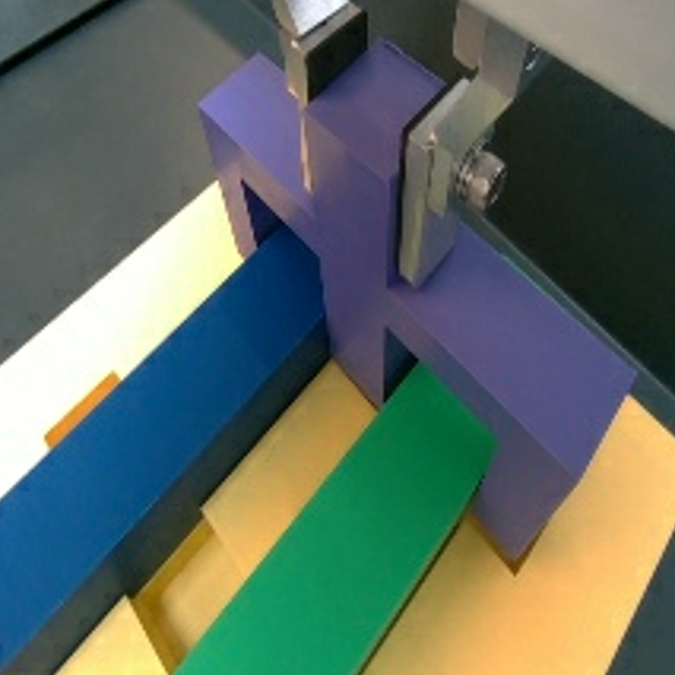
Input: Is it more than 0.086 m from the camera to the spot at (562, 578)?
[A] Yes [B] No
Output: [A] Yes
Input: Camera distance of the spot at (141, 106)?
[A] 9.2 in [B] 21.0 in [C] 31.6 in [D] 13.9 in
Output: [D] 13.9 in
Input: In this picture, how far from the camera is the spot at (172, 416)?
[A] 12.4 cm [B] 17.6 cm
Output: [B] 17.6 cm
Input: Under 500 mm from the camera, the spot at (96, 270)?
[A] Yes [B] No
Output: [A] Yes
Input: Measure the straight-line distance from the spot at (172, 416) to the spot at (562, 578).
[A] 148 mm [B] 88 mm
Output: [A] 148 mm
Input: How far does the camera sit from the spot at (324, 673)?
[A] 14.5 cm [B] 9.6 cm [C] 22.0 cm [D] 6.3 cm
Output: [A] 14.5 cm
